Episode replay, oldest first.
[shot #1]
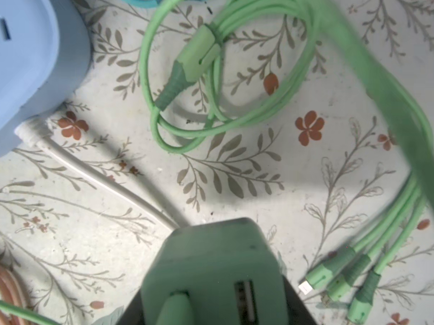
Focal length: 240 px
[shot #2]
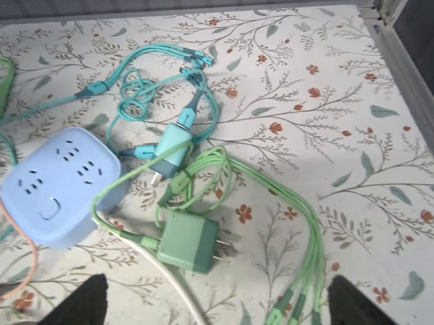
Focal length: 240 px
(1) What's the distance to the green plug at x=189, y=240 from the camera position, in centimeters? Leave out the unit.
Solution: 20.8
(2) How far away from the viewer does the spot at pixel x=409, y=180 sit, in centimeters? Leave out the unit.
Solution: 24.9
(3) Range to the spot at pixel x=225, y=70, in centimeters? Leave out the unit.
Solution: 33.3
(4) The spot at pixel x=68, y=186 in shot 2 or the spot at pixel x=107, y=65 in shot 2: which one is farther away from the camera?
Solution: spot at pixel x=107, y=65 in shot 2
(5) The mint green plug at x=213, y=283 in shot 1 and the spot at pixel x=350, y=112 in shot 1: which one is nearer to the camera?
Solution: mint green plug at x=213, y=283 in shot 1
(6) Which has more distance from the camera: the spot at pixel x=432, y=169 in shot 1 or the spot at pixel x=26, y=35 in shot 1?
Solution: spot at pixel x=432, y=169 in shot 1
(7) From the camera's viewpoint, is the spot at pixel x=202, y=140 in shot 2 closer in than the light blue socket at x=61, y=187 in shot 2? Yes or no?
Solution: no
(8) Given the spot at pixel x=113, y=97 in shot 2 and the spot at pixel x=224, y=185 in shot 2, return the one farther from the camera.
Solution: spot at pixel x=113, y=97 in shot 2
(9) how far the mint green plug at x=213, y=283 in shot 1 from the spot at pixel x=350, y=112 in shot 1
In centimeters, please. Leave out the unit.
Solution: 11.3
